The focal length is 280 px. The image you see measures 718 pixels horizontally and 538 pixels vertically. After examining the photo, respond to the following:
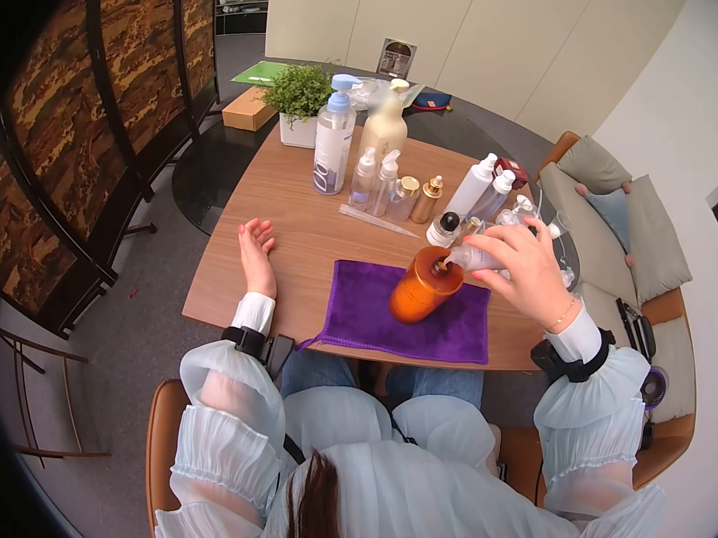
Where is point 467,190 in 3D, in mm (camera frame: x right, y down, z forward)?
(198, -147, 468)

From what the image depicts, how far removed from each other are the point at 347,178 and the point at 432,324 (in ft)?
1.08

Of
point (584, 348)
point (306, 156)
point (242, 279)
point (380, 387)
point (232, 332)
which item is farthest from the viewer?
point (380, 387)

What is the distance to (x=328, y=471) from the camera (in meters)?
0.25

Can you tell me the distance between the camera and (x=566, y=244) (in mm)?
622

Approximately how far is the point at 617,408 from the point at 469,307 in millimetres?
313

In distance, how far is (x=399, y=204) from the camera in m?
0.51

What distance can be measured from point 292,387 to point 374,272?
27.8cm

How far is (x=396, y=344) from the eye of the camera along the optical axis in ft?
1.38

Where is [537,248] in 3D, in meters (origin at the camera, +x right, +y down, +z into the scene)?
(0.184, -0.022, 0.242)

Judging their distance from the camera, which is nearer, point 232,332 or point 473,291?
point 232,332

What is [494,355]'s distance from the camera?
0.43 metres

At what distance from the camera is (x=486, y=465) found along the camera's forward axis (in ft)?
1.51

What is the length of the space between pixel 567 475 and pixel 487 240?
0.30 metres

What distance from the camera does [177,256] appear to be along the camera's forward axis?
3.584ft

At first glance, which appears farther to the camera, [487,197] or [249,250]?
[487,197]

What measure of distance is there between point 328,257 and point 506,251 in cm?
30.7

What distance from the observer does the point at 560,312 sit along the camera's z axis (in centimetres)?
22.8

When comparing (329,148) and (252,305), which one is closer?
(252,305)

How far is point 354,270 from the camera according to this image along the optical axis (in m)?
0.47

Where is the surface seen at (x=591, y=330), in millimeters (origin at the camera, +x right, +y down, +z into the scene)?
(256, 72, 220)

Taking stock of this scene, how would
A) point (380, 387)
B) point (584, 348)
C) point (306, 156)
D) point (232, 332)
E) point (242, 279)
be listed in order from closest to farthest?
point (584, 348) < point (232, 332) < point (242, 279) < point (306, 156) < point (380, 387)

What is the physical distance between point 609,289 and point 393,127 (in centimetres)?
121.2
